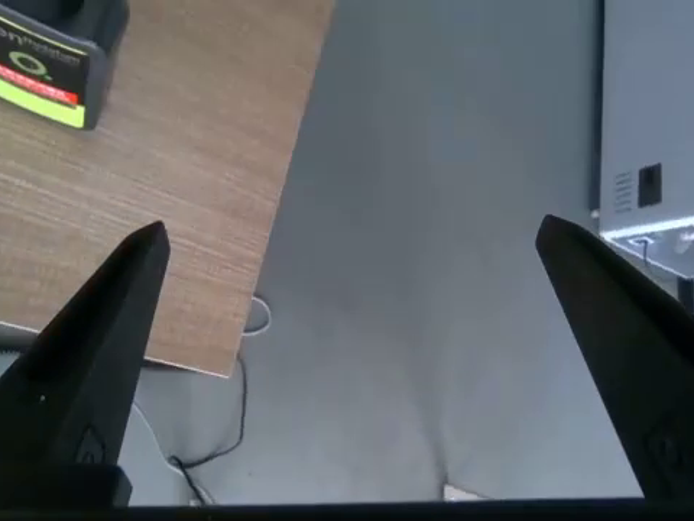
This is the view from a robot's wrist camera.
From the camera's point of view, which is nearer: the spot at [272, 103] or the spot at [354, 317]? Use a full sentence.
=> Out of the spot at [272, 103] and the spot at [354, 317], closest to the camera is the spot at [272, 103].
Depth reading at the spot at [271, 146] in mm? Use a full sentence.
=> The spot at [271, 146] appears at a camera distance of 327 mm.
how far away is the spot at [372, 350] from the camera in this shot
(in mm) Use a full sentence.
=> The z-distance from the camera to the spot at [372, 350] is 1252 mm.
